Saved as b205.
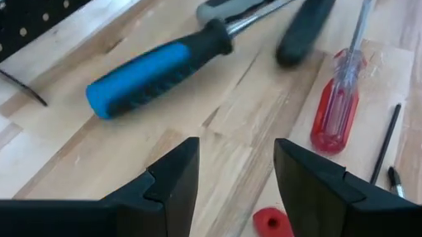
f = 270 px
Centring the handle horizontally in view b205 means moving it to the right.
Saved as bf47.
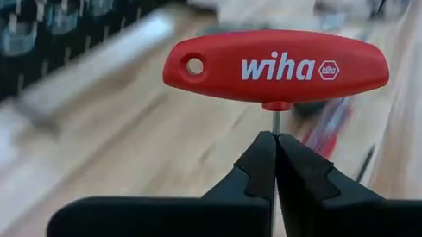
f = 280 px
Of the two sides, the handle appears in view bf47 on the right.
